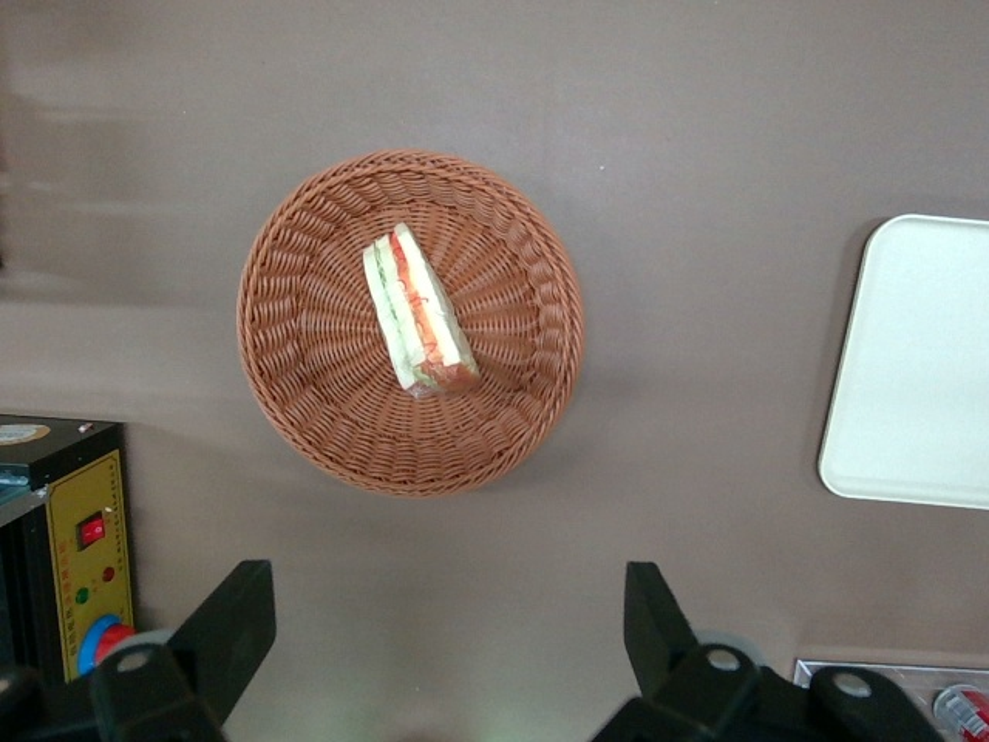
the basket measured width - 11.3 inches
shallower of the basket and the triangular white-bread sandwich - the triangular white-bread sandwich
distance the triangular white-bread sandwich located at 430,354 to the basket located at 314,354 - 6.6 inches
